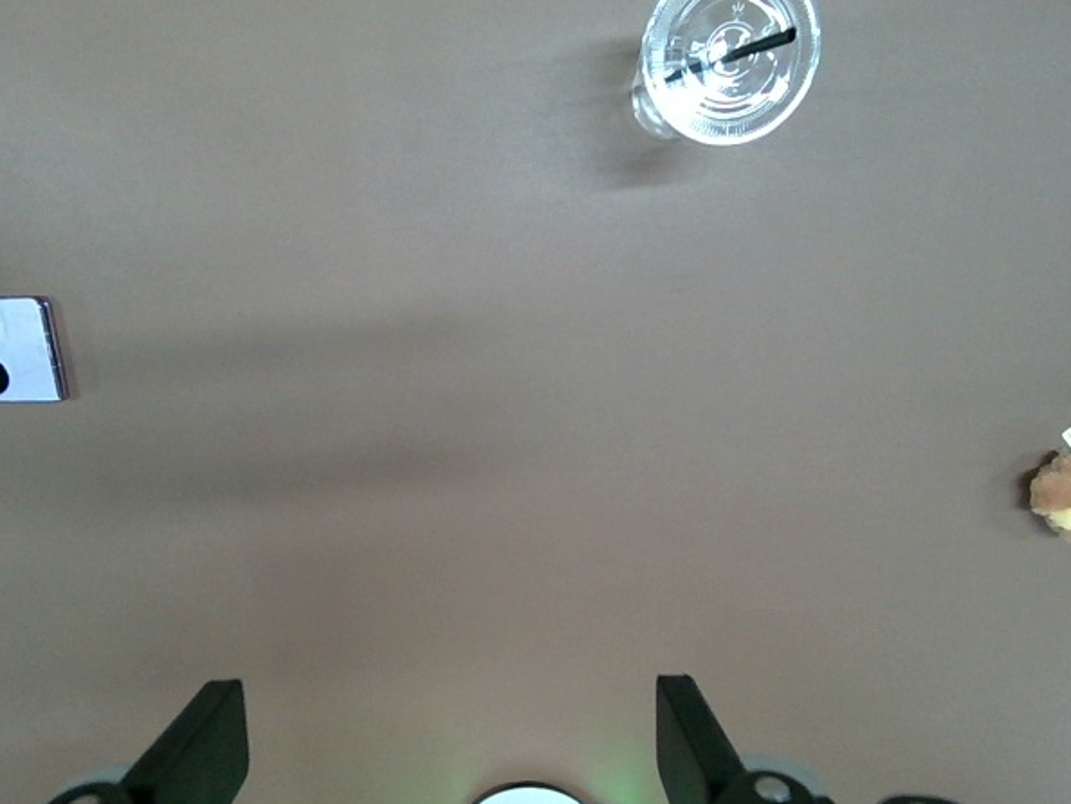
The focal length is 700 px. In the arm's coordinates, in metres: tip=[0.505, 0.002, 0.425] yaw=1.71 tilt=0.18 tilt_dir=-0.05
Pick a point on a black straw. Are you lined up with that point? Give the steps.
Black straw: at (774, 42)
Going straight down, the gripper lands at: (496, 359)
Gap right in the picture ≈ 0.151 m
Gap up in the picture ≈ 0.197 m
Picture right, in the arm's axes = (cos(yaw), sin(yaw)) = (cos(1.71), sin(1.71)) = (-0.139, 0.990)
Picture up, in the arm's axes = (-sin(yaw), cos(yaw)) = (-0.990, -0.139)
Move = gap right * picture right + gap up * picture up = 0.151 * (-0.139, 0.990) + 0.197 * (-0.990, -0.139) = (-0.216, 0.122) m
New position = tip + move = (0.505, 0.002) + (-0.216, 0.122) = (0.289, 0.124) m
Length of the move = sqrt((-0.216)^2 + 0.122^2) = 0.248 m
Lined up (within 0.02 m)? 0.248 >= 0.02, so no
